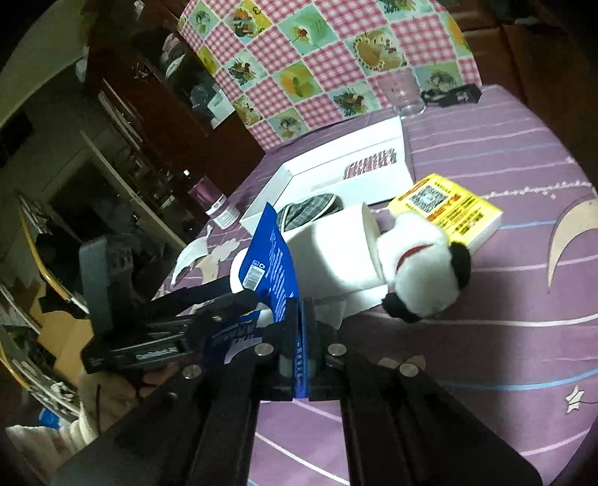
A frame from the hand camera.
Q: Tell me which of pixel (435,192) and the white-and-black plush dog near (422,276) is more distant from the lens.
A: pixel (435,192)
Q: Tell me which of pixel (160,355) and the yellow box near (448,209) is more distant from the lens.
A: the yellow box near (448,209)
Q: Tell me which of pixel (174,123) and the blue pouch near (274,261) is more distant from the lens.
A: pixel (174,123)
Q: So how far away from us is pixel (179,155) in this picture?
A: approx. 1128 mm
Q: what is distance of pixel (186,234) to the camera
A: approx. 2514 mm
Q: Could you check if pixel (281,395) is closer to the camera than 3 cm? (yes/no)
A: no
